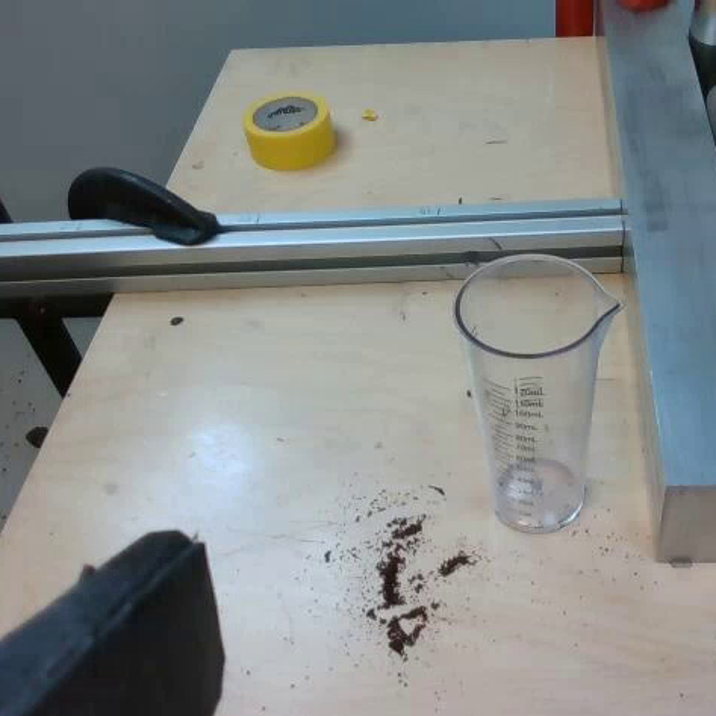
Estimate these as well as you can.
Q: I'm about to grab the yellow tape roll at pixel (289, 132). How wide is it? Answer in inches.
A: 2.2 in
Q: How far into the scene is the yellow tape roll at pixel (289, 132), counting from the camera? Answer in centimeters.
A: 58.7 cm
